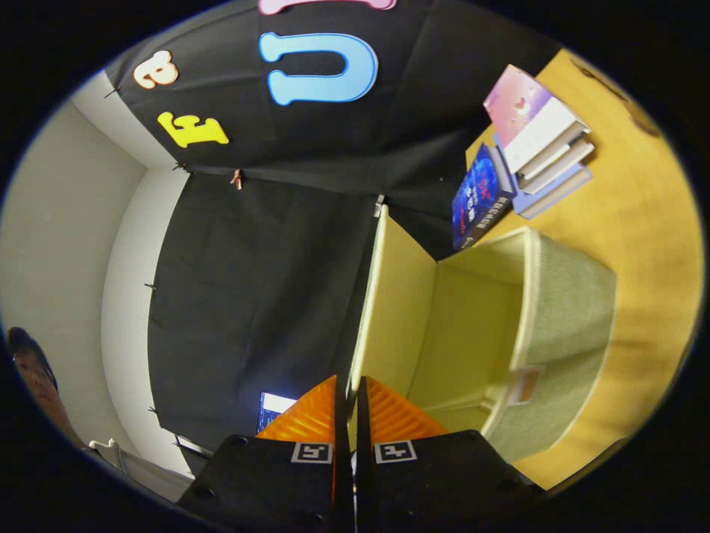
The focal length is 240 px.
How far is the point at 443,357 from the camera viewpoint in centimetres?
29.4

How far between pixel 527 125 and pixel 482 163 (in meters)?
0.21

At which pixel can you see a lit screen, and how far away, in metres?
[276,404], 0.819 metres

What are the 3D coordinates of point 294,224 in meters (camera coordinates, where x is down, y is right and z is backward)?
(-0.214, -0.263, -1.039)

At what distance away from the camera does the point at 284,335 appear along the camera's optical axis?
930 millimetres

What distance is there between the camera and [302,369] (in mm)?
897

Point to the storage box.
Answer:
[570,326]

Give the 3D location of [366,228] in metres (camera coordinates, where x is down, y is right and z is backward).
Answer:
(-0.182, 0.049, -1.019)

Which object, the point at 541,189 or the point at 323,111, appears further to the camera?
the point at 323,111

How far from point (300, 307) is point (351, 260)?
0.985ft

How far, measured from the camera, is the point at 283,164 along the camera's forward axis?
1014mm

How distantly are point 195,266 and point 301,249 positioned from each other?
54.6 centimetres

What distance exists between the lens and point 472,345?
1.009 ft

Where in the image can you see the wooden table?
[652, 222]

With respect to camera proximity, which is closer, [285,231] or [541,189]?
[541,189]

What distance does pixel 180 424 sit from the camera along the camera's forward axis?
792mm

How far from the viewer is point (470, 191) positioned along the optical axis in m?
0.49

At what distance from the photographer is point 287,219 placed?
1.05m

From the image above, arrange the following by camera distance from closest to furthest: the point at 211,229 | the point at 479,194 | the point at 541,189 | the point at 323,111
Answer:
1. the point at 541,189
2. the point at 479,194
3. the point at 323,111
4. the point at 211,229

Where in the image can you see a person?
(34, 375)

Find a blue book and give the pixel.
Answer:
(479,195)

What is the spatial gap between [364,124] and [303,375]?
1.09 metres
